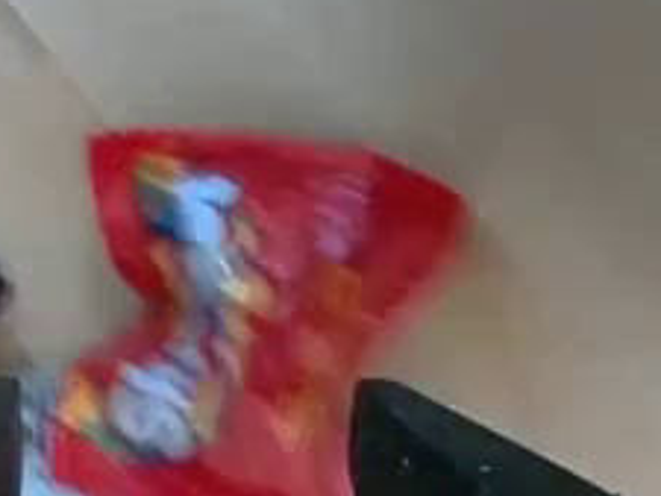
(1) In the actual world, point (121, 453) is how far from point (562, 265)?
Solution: ~0.09 metres
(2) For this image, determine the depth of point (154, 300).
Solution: ~0.18 metres
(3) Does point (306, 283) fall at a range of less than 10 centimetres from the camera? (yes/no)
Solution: No
